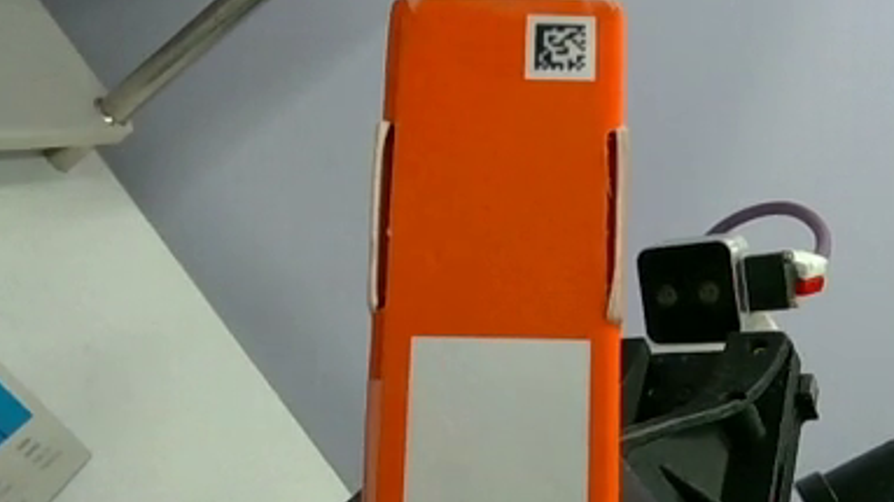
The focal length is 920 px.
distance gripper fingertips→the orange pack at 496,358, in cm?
7cm
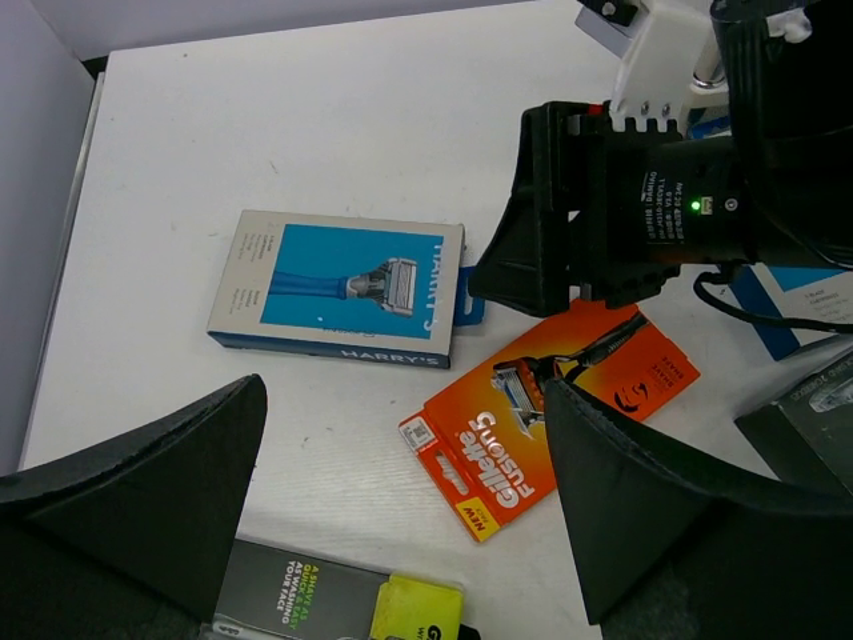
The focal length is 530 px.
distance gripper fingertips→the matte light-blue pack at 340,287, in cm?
28cm
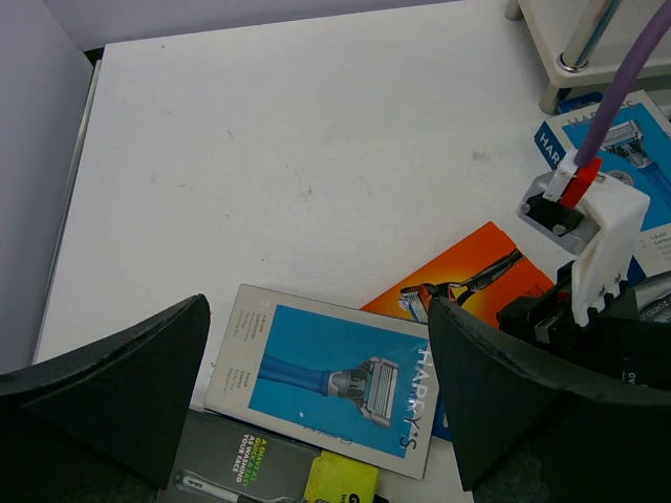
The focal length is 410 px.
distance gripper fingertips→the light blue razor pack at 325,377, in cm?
20cm
